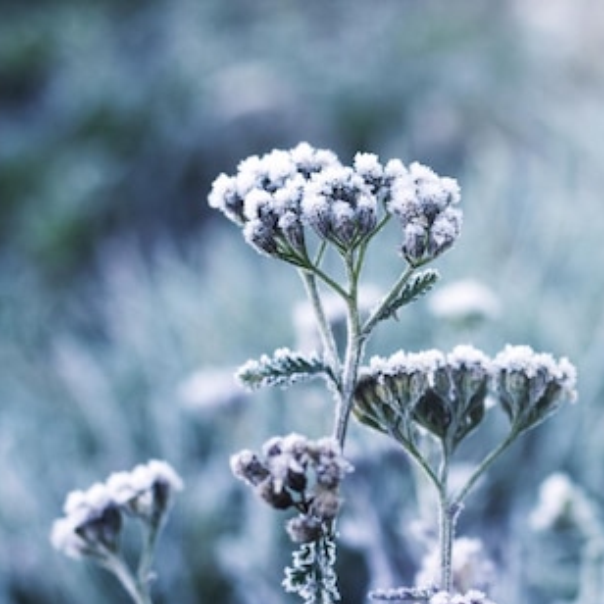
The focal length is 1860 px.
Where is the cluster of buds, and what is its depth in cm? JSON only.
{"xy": [338, 202], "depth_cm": 29.3}
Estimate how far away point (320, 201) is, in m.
0.291
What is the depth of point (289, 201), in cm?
29.3
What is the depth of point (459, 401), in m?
0.309
